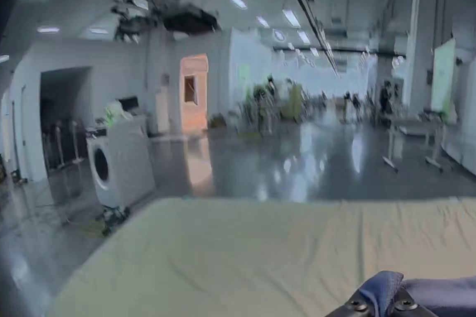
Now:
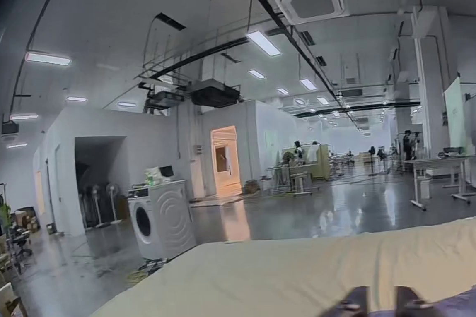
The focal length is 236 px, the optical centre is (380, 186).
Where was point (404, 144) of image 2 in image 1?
[382, 95]
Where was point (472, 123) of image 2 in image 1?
[459, 90]
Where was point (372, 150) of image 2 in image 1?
[347, 96]
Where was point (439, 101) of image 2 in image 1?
[426, 59]
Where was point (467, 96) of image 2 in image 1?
[458, 62]
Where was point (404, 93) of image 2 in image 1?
[390, 43]
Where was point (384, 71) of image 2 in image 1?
[373, 17]
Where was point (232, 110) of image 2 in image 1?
[206, 38]
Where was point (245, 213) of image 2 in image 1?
[209, 150]
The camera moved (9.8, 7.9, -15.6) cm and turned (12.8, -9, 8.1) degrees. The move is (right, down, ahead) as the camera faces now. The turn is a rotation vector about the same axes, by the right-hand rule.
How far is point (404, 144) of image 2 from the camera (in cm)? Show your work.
Same point in image 1: (382, 95)
Lens distortion: small
With the camera's turn undone = (382, 95) rotated by (-12.8, 9, -8.1) degrees = (410, 149)
Shift in x = 410 − 404 = 6 px, too small to triangulate
Depth ≈ 718.6 cm
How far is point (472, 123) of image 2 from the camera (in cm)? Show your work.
Same point in image 1: (459, 90)
Lens distortion: too large to triangulate
Depth ≈ 408.1 cm
